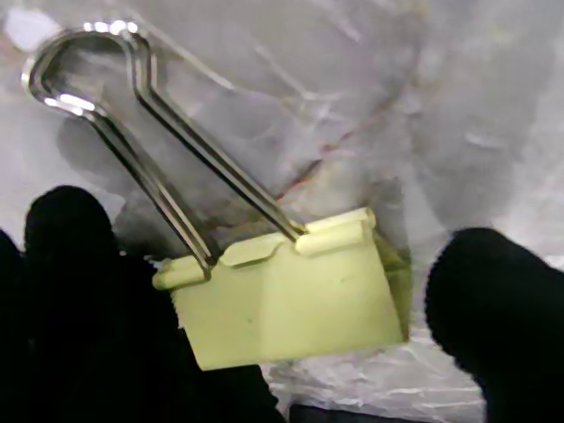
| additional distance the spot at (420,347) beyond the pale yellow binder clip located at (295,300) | 5 centimetres |
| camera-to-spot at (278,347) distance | 11 centimetres |
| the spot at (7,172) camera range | 10 centimetres |
